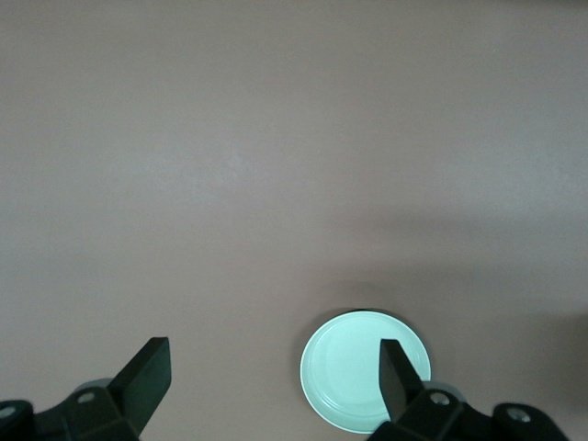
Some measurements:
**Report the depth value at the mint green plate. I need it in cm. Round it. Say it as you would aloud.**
fifty-five centimetres

